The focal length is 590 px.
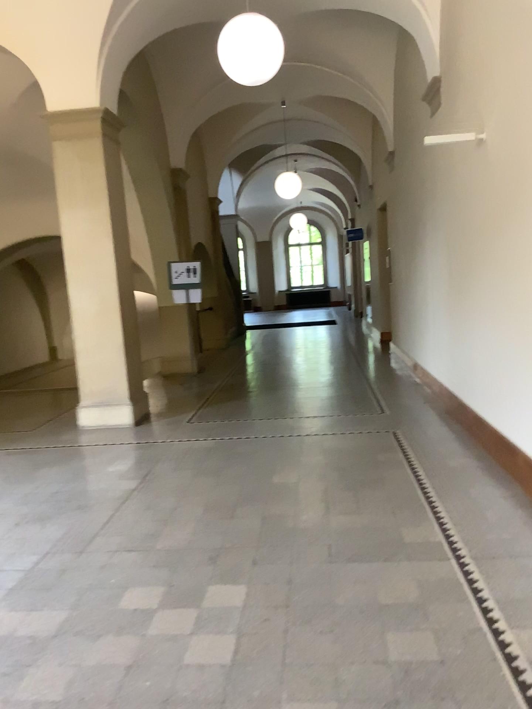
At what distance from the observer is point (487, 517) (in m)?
3.50

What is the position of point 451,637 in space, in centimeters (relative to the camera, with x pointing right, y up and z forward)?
(76, -118, 240)

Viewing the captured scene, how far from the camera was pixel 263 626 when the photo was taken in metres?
2.55

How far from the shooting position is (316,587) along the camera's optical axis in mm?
2848

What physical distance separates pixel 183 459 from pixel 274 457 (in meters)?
0.77

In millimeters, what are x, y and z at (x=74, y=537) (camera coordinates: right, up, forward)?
(-1137, -1141, 3529)

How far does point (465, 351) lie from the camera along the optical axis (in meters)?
4.77

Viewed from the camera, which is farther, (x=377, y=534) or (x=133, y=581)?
(x=377, y=534)

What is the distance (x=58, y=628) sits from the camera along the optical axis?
259cm

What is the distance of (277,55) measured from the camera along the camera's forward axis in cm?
430

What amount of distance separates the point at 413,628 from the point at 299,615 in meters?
0.49

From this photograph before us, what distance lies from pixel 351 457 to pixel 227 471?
3.39ft

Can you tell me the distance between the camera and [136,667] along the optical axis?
2.30 metres

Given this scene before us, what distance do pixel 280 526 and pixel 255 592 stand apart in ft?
2.50

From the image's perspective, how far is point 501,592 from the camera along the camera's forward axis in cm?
270

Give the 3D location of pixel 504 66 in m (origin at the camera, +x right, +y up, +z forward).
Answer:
(1.49, 1.74, 3.66)

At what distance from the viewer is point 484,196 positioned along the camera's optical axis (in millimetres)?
4160

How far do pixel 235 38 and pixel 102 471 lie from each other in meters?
3.40

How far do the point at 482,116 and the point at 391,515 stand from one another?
273 centimetres
